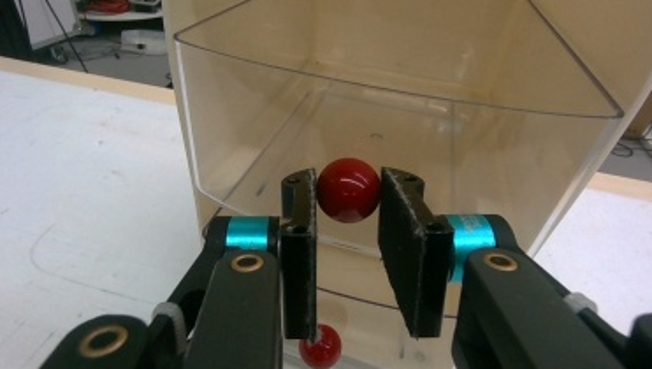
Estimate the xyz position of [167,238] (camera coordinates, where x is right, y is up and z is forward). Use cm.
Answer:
(-11.0, -3.7, 26.0)

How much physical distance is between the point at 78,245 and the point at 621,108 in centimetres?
28.8

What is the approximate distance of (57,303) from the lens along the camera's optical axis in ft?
0.692

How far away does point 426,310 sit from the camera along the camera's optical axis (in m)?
0.083

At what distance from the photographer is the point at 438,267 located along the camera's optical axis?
0.262 feet

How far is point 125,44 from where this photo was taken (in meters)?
2.151

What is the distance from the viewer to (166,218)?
0.899 ft

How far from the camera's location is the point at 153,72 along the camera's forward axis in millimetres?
1948

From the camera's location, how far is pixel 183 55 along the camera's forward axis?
0.401ft

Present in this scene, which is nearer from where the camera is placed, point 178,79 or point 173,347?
point 173,347

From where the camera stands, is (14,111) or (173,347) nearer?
(173,347)

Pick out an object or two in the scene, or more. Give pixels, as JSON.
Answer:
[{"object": "clear plastic drawer", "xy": [394, 109]}]

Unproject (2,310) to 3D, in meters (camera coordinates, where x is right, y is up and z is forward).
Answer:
(-0.182, -0.071, 0.204)

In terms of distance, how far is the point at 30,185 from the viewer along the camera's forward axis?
0.947 ft

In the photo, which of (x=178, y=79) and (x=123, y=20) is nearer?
(x=178, y=79)

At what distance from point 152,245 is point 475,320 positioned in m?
0.234

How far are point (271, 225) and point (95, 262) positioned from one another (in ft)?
0.682

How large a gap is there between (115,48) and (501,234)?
8.389 ft
